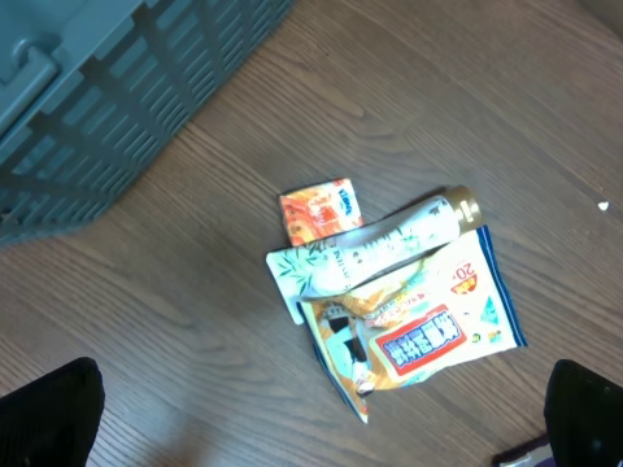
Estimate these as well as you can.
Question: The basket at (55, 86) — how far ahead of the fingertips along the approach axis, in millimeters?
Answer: I'd say 132 mm.

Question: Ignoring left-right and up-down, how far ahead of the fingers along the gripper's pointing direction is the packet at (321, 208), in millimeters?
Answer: 315 mm forward.

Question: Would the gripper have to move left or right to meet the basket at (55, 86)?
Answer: From what I can see, left.

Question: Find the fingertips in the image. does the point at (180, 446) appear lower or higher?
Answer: The point at (180, 446) is lower in the image.

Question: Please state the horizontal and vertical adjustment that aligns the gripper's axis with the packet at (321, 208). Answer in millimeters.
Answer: The in-plane displacement from the gripper axis to the packet at (321, 208) amounts to 2 mm to the right and 87 mm down.

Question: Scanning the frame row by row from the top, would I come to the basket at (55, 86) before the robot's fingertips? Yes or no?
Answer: Yes.

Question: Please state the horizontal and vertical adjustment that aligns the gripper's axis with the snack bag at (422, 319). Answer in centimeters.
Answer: Move 10.3 cm to the right and 18.7 cm down.

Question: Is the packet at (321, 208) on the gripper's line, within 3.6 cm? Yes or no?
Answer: no

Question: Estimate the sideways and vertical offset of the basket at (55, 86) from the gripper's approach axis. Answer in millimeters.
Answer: In the gripper's frame, pointing the fingers straight at the basket at (55, 86) calls for a shift of 121 mm to the left and 49 mm up.

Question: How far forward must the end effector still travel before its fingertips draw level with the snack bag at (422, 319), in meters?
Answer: 0.268 m from the fingertips.

